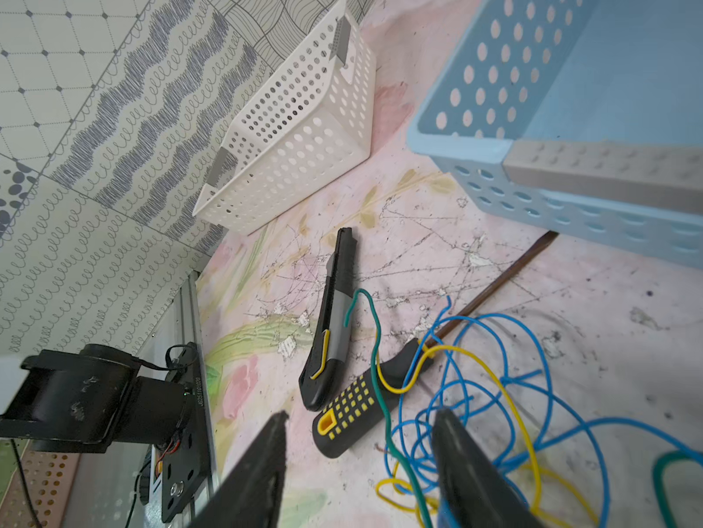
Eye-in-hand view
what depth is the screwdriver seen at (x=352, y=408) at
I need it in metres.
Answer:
That's 0.184 metres.
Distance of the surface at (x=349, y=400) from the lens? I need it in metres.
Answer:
About 0.188 metres from the camera.
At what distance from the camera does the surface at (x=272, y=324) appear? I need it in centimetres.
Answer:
33.2 centimetres.
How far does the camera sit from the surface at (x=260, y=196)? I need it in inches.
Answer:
Maybe 15.6 inches.
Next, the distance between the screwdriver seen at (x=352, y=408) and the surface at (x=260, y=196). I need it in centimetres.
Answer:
Estimated: 29.6 centimetres.
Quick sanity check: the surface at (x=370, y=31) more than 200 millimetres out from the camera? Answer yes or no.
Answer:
yes
